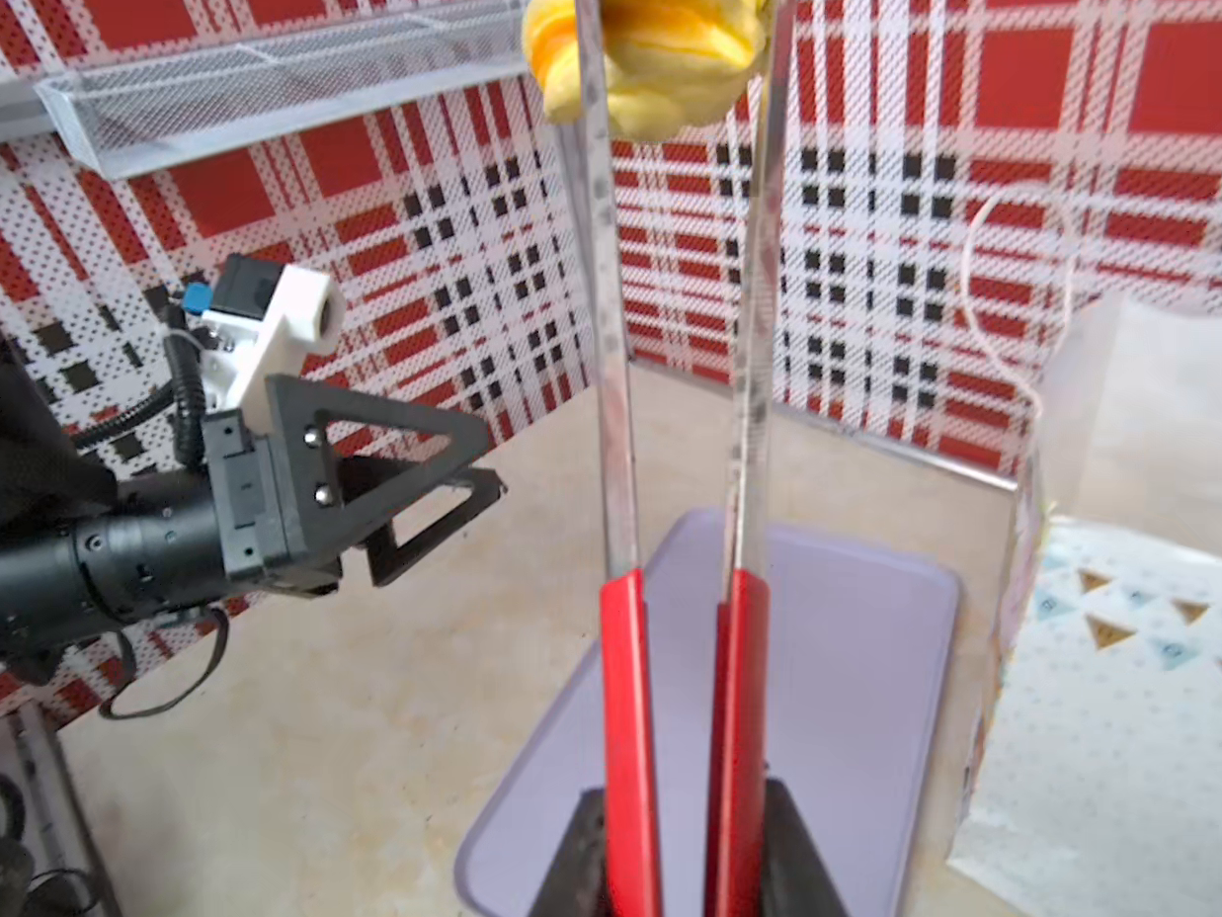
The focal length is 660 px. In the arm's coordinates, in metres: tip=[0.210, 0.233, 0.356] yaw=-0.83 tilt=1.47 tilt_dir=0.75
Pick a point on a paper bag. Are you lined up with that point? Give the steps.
Paper bag: at (1160, 763)
Where the gripper would land, going straight down: (675, 839)
Gap right in the image ≈ 0.180 m
Gap up in the image ≈ 0.112 m
Image right, in the arm's axes = (cos(yaw), sin(yaw)) = (cos(-0.83), sin(-0.83)) = (0.675, -0.738)
Image up, in the arm's axes = (-sin(yaw), cos(yaw)) = (0.738, 0.675)
Move = gap right · image right + gap up · image up = 0.180 · (0.675, -0.738) + 0.112 · (0.738, 0.675) = (0.204, -0.057) m
Target = tip + move = (0.210, 0.233) + (0.204, -0.057) = (0.414, 0.176) m
Length of the move = √(0.204² + (-0.057)²) = 0.212 m
Lined up (within 0.02 m)? 0.212 ≥ 0.02, so no
